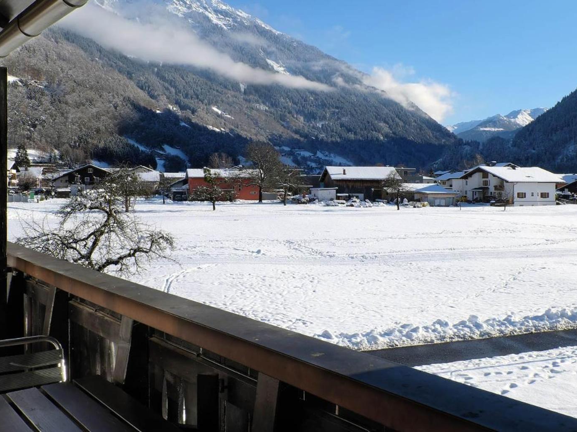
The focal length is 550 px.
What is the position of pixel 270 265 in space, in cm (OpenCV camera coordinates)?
(-61, 169, 1860)

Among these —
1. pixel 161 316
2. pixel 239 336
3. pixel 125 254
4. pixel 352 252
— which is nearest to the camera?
pixel 239 336

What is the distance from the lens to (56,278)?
105 inches

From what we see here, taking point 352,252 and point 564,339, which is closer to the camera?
point 564,339

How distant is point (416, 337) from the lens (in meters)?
10.2

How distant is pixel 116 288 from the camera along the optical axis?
7.46 ft

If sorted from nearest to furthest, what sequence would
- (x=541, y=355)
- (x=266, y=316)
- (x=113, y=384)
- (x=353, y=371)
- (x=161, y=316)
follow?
(x=353, y=371), (x=161, y=316), (x=113, y=384), (x=541, y=355), (x=266, y=316)

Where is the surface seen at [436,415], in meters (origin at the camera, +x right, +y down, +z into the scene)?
(0.28, 0.37, 1.02)

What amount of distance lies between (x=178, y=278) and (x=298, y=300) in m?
4.34

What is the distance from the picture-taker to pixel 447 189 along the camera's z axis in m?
70.9

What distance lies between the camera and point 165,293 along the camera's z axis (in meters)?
2.07

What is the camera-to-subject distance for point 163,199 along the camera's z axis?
207ft

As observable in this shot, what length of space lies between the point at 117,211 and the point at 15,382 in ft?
42.9

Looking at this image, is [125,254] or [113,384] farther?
[125,254]

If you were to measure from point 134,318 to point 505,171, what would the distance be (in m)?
73.4

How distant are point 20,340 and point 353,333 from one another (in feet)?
27.9

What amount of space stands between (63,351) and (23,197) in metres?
59.7

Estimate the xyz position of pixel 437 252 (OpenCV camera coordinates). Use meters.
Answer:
(6.03, 1.49, 22.15)

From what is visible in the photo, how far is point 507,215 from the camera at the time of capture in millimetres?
45982

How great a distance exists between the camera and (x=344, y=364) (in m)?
1.29

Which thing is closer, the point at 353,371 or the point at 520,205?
the point at 353,371

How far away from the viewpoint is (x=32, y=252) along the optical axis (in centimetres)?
341

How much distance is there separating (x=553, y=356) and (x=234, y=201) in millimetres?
55123
